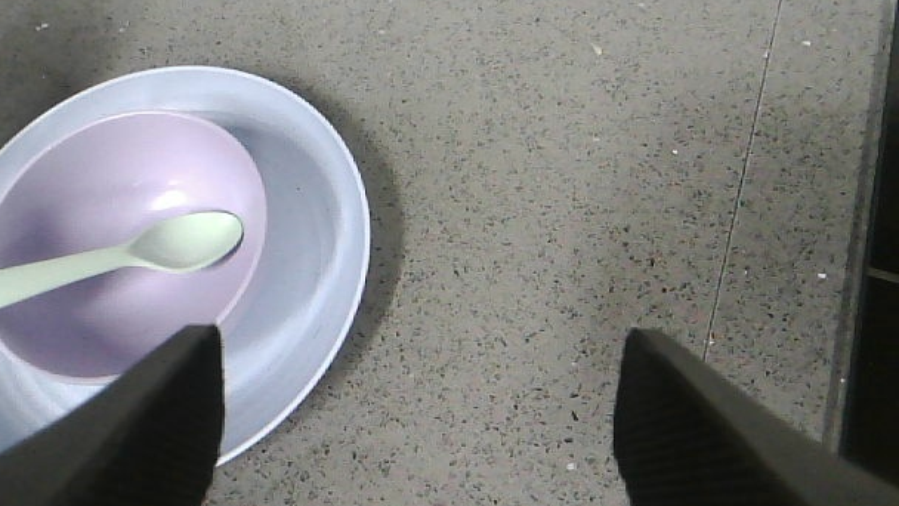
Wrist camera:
right shift needed to reach the plate at (317, 235)? Reply YES or NO. Answer: NO.
How far laterally do the gripper fingers have to travel to be aligned with the dark strip at (874, 253)? I need it in cm. Answer: right by 21
How much reach is still needed along the approach axis to get level with the plate at (317, 235)? I need it in cm. Answer: 24
